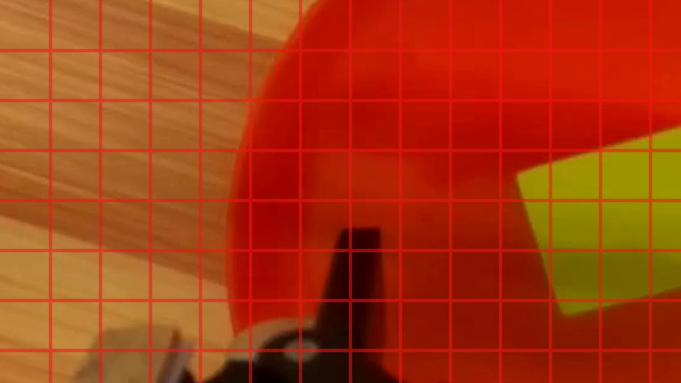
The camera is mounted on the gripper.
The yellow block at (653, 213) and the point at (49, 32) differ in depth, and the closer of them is the yellow block at (653, 213).
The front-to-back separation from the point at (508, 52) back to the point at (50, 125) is 0.033 metres.
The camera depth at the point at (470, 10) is 0.189 metres.
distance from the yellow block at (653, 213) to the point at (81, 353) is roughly 0.148 metres
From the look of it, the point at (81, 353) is 0.242 metres from the camera.
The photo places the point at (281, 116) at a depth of 0.197 metres.
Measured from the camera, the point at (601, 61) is 0.187 metres away.
